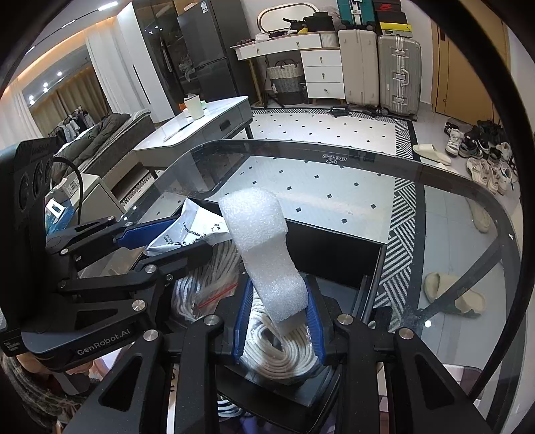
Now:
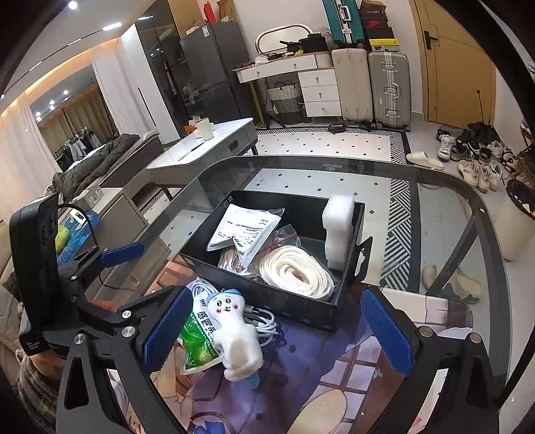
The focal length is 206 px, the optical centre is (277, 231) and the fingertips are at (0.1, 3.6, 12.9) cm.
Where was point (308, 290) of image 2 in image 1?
[285, 364]
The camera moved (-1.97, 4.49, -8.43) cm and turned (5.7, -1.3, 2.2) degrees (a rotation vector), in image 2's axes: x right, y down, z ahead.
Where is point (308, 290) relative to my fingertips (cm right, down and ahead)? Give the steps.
Same point in image 1: (285, 364)
Lens distortion: too large to triangulate
Estimated depth ~ 19.7 cm
Right of the camera ~ 3.1 cm
Down from the camera ~ 5.8 cm
Offset = (right, down, depth) - fingertips = (3.1, 5.8, 19.7) - (0.1, 3.6, 12.9) = (3.0, 2.2, 6.8) cm
Would closing now pinch that exact spot? no
